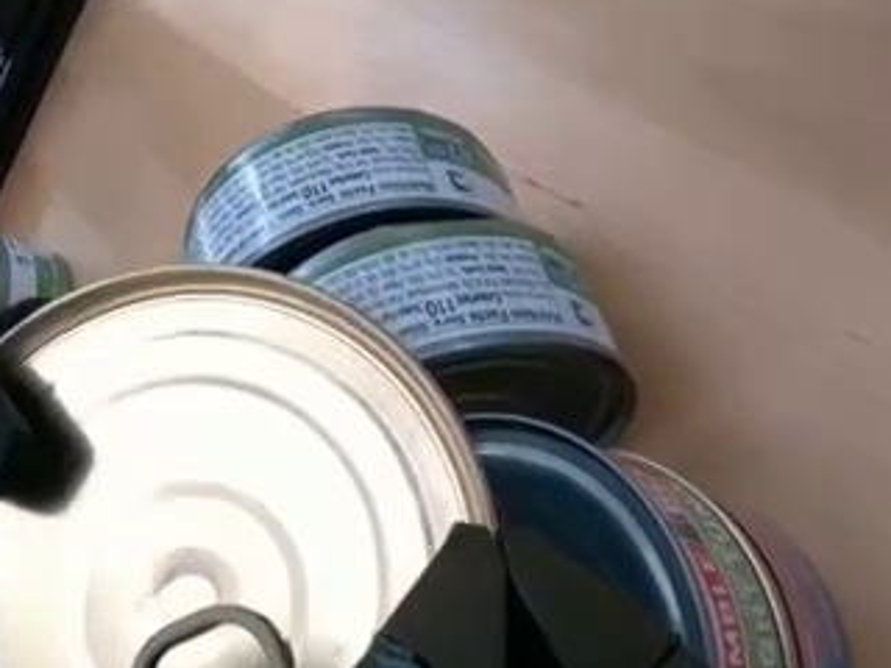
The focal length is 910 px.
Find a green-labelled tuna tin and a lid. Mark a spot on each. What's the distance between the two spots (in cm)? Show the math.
Green-labelled tuna tin: at (368, 168), depth ≈ 19.4 cm
Lid: at (268, 502), depth ≈ 12.5 cm
Offset across the image ≈ 6.6 cm
Depth offset = 19.4 - 12.5 = 6.9 cm
Straight-line distance = √(offset across the image² + depth offset²) = √(6.6² + 6.9²) = 9.5 cm
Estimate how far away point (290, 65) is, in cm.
32.8
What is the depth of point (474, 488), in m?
0.109
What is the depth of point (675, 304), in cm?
21.5
